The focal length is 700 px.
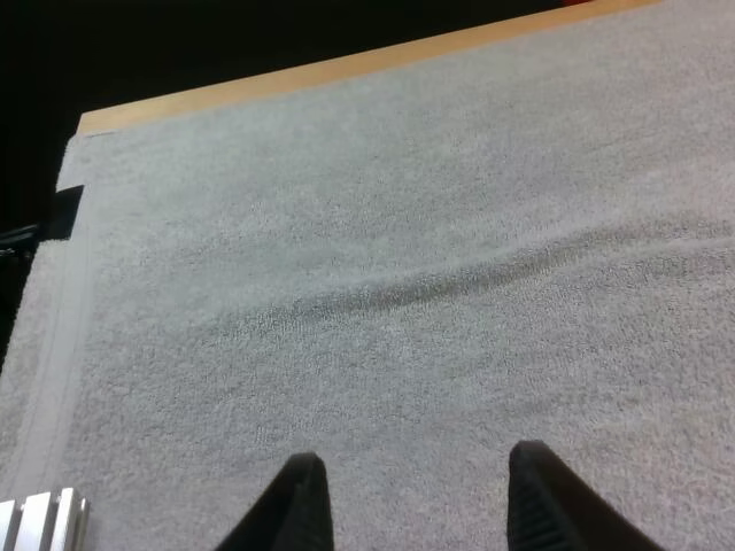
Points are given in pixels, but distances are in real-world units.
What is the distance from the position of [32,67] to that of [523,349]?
743 mm

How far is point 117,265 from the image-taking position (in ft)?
1.654

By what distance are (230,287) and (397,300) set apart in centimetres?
11.6

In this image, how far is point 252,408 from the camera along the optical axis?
39.8 centimetres

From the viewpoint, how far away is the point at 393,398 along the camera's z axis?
1.274 feet

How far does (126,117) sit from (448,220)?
1.148 ft

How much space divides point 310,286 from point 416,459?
14.9 cm

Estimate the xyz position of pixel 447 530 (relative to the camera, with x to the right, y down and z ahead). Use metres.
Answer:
(0.031, 0.115, 0.332)

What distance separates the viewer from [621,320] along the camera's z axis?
15.87 inches

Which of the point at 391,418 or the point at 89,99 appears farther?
the point at 89,99

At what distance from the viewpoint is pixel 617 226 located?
0.458m

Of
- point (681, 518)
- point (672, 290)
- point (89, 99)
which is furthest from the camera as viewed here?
point (89, 99)

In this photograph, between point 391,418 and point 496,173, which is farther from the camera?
point 496,173

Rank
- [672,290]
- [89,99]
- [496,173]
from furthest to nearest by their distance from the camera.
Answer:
[89,99] → [496,173] → [672,290]

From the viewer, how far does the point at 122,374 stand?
431mm

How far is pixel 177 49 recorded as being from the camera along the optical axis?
2.730ft

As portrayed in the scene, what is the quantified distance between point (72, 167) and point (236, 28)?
320 millimetres

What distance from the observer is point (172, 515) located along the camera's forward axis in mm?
358

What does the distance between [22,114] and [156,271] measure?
1.434 feet

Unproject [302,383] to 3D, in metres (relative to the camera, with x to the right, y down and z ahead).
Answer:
(-0.046, 0.056, 0.405)

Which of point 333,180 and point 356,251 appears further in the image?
point 333,180

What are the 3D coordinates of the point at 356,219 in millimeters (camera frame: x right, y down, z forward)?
(-18, -49, 501)

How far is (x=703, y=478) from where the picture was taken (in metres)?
0.332
